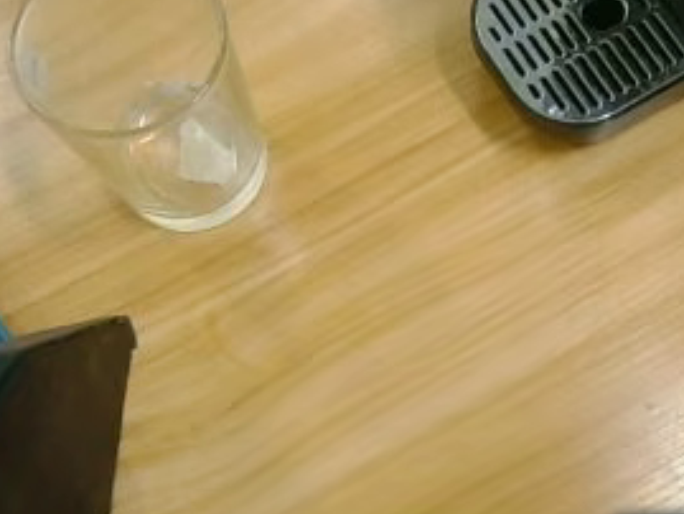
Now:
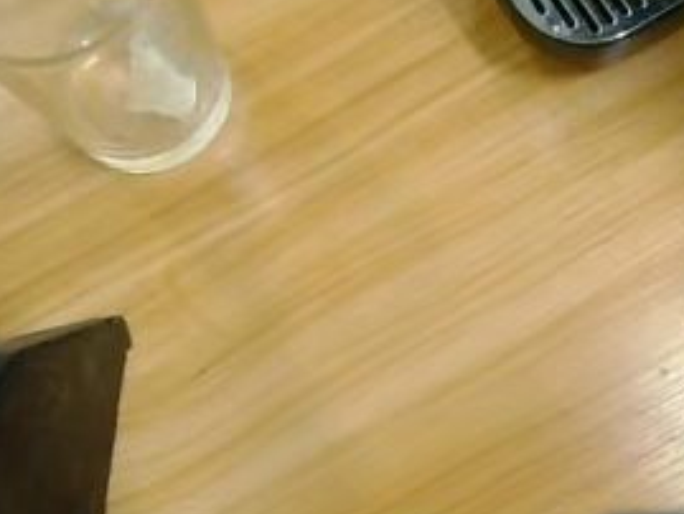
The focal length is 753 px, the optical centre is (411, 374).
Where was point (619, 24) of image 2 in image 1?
[604, 107]
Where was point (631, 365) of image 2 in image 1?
[621, 401]
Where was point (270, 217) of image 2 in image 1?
[299, 269]
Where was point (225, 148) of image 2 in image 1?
[260, 211]
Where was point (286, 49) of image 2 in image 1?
[314, 126]
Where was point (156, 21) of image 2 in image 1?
[202, 102]
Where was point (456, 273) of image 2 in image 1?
[463, 319]
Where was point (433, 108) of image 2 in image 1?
[443, 177]
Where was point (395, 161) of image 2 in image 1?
[409, 222]
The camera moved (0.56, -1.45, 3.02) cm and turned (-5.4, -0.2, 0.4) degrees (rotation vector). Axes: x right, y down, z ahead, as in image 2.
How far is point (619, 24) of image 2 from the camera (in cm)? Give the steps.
Same point in image 1: (604, 107)
Lens distortion: small
With the camera's turn undone = (604, 107) rotated by (5.4, 0.2, -0.4) degrees = (612, 22)
Shift in x = 612 - 619 = -7 px, too small to triangulate
Estimated depth ≈ 25.7 cm
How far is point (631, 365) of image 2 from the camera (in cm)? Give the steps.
Same point in image 1: (621, 401)
Lens distortion: small
With the camera's turn undone = (621, 401) rotated by (5.4, 0.2, -0.4) degrees = (624, 328)
Shift in y = 328 - 365 = -37 px
Pixels from centre = 328 - 374 = -46 px
Depth = (focal length · move down - pixels from centre · move ahead) / shift = (753 · (-1.45) - (-46) · 3.02) / (-37) = (-1091.85 - (-138.92)) / (-37) = -952.93 / (-37) = 25.8 cm
